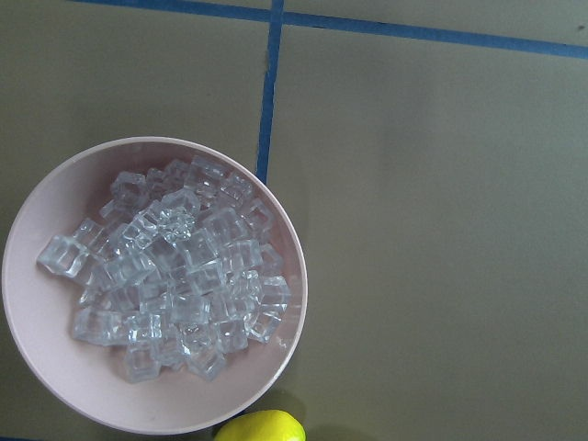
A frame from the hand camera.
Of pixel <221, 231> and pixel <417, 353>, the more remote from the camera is pixel <417, 353>.
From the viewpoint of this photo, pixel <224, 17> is 357 mm away.
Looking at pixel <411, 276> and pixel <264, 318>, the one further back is pixel <411, 276>.
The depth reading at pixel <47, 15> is 354 mm.
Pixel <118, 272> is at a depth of 319 mm.
